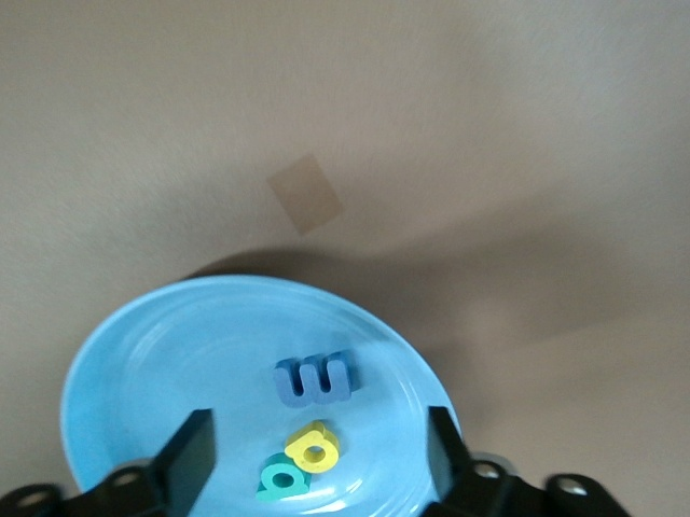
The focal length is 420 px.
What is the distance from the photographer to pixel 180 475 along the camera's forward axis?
0.399 feet

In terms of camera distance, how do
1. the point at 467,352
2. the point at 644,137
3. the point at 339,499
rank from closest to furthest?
1. the point at 644,137
2. the point at 467,352
3. the point at 339,499

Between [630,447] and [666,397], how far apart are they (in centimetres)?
3.3

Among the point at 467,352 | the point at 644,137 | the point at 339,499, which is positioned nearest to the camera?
the point at 644,137

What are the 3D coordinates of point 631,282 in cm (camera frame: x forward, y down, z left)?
(18.6, 0.9, -12.7)

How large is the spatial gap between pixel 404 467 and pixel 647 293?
0.475 ft

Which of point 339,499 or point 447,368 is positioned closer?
point 447,368

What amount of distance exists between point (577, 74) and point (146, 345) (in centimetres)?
22.5

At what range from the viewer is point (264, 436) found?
22.3 centimetres

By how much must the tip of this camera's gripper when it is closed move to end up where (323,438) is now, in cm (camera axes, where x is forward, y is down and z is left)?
(4.8, 2.8, 0.2)

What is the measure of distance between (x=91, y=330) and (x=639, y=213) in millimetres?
267

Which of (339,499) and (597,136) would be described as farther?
(339,499)

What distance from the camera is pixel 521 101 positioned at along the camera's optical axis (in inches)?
6.54

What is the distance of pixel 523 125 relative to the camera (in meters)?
0.169

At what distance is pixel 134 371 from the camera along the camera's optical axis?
0.210 m

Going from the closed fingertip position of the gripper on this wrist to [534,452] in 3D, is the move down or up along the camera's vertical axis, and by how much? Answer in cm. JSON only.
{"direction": "down", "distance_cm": 3.8}

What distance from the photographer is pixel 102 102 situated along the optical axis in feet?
0.585

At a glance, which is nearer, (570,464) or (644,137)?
(644,137)

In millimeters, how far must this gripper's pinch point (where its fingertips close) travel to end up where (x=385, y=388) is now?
51

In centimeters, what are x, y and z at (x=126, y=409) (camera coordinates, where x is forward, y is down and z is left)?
(21.6, 7.6, 11.5)

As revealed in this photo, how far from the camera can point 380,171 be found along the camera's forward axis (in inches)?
7.05

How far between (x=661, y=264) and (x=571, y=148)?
0.222 feet

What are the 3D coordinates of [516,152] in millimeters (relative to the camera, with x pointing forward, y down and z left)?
(172, -46, -70)

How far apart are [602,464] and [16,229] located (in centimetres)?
31.9

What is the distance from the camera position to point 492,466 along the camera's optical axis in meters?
0.108

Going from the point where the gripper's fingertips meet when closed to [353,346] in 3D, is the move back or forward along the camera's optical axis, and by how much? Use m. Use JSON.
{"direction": "forward", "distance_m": 0.036}

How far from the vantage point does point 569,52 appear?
0.159 meters
